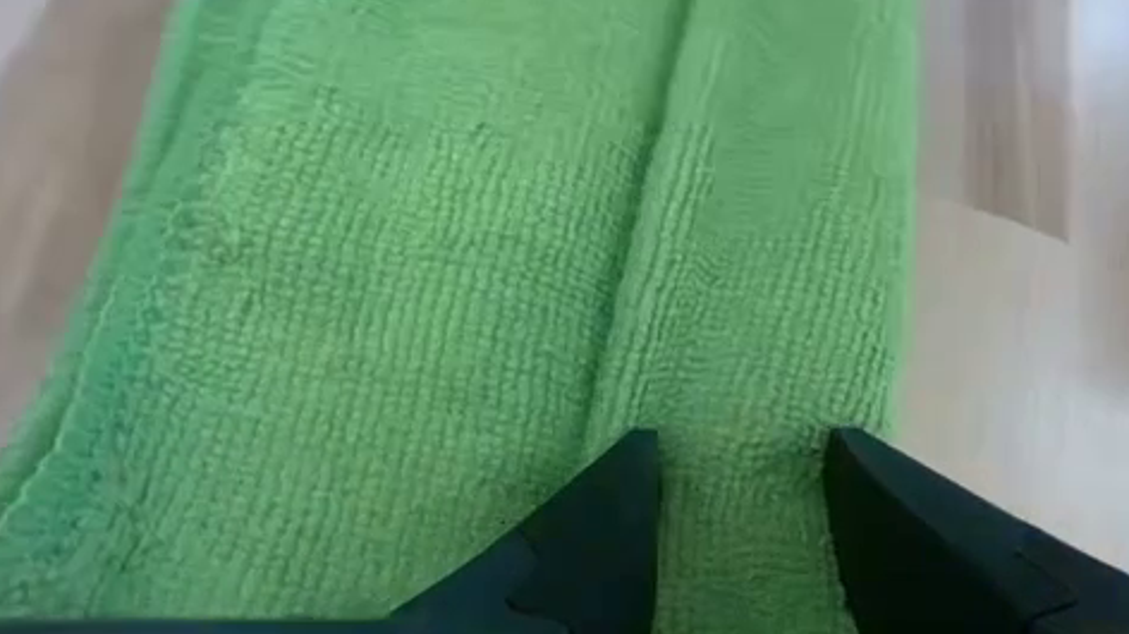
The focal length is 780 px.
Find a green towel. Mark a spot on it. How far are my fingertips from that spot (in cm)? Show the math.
Where the fingertips would meet: pixel (736, 466), depth: about 11.0 cm
Green towel: pixel (510, 226), depth: about 11.8 cm
Forward = object depth - fingertip depth = 11.8 - 11.0 = 0.8 cm
Right of the fingertips: about -3.4 cm
Down from the fingertips: about -3.5 cm
Total distance = sqrt(forward^2 + right^2 + down^2) = sqrt(0.8^2 + (-3.4)^2 + (-3.5)^2) = 4.9 cm
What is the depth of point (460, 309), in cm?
11.4
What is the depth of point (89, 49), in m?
0.113
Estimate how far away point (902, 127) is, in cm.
13.4
